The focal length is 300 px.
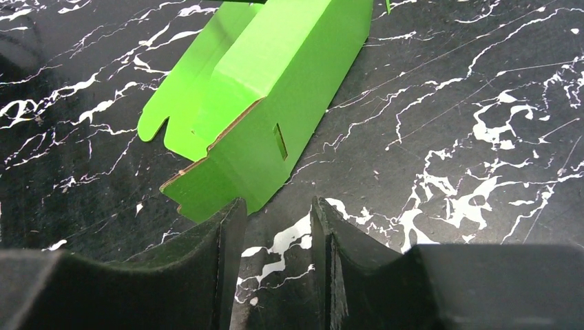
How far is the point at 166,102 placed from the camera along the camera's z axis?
222mm

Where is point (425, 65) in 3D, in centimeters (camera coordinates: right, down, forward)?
(9.3, -7.1, 20.7)

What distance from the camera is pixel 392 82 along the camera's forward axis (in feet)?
0.67

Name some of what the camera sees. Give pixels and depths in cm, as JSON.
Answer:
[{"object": "paper box", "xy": [275, 89], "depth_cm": 12.4}]

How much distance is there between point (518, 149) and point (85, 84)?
0.32 metres

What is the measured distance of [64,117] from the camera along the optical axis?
0.772 feet

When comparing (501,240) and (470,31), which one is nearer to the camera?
(501,240)

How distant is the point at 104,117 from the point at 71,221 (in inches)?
3.20

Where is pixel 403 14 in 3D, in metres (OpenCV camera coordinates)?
(0.085, -0.118, 0.227)

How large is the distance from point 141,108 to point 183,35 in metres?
0.07

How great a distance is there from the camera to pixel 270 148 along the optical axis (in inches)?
5.74

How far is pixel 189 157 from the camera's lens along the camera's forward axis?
202 mm

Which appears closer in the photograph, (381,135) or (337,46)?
(337,46)

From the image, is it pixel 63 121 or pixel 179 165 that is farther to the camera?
pixel 63 121

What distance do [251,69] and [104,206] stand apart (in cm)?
15.1

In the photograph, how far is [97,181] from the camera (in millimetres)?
208

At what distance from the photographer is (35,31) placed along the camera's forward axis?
282 mm

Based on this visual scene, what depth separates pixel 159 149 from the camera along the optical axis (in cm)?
21.1
